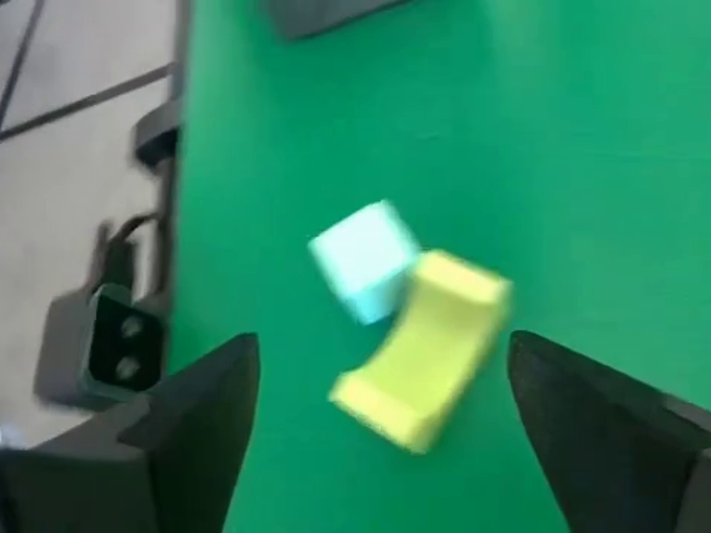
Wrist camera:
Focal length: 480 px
Reading the image line by line, starting at the top like a page of text, which of the yellow block at (400, 393) or the blue block at (365, 250) comes earlier?
The blue block
Pushing a blind up over this picture from the bottom, which disappears first: the blue block at (365, 250) or the yellow block at (400, 393)?
The yellow block
